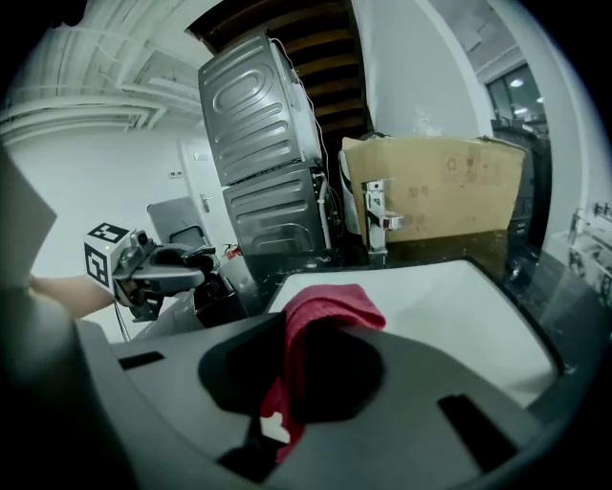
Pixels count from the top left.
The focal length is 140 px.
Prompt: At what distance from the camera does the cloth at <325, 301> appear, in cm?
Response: 9.2 centimeters.

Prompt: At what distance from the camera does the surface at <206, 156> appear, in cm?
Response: 205.6 centimeters.

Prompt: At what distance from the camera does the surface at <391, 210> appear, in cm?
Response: 32.3 centimeters.

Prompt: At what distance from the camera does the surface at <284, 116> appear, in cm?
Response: 49.5 centimeters.

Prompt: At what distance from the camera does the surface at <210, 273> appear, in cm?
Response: 18.5 centimeters.

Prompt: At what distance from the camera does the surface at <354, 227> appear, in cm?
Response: 122.6 centimeters.

